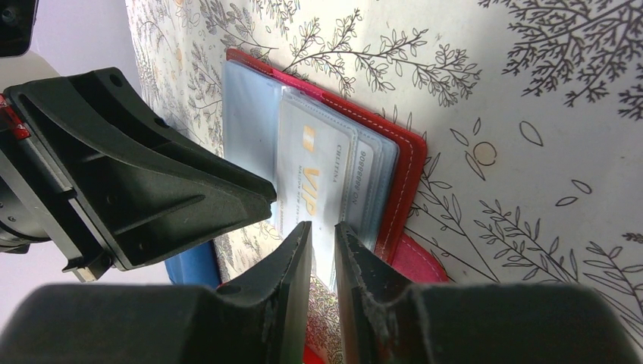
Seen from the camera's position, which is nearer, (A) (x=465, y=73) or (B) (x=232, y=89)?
(A) (x=465, y=73)

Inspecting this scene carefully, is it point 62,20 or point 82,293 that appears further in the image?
point 62,20

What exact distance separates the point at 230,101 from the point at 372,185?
12.6 centimetres

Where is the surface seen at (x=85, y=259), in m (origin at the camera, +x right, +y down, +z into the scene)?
(-0.122, 0.038, 0.166)

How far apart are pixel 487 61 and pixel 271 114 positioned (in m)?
0.12

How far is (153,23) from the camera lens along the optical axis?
14.20 inches

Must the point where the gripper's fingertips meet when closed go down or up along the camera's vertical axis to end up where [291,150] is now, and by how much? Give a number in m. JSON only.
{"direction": "up", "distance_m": 0.036}

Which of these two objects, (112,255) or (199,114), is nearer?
(112,255)

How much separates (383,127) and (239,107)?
0.371 feet

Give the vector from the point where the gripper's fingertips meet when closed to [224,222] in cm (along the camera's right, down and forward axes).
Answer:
(-5.3, 0.2, 2.9)

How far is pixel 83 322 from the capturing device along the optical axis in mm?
31

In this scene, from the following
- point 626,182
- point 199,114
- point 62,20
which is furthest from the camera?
point 62,20

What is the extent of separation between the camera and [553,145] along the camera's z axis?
3.31 inches

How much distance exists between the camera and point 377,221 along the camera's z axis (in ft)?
0.45

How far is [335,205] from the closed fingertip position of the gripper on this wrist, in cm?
1.1

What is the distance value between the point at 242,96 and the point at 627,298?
191 mm

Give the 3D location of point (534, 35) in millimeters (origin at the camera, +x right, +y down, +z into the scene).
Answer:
(53, -38, 81)

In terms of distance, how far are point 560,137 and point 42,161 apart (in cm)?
20.4

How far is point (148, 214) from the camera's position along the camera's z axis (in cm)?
16.9

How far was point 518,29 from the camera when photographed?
0.08m

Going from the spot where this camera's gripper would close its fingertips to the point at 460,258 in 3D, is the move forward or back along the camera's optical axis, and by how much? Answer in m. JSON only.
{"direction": "back", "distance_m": 0.034}

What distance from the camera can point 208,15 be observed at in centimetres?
23.6

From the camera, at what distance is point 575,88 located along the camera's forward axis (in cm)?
7.7

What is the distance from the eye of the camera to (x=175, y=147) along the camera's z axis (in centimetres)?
18.2

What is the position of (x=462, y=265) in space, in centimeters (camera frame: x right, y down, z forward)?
(4.9, 2.8, 11.6)

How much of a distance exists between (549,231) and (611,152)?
1.02 inches

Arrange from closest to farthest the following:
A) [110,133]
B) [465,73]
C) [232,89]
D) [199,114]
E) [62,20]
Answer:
[465,73] → [110,133] → [232,89] → [199,114] → [62,20]
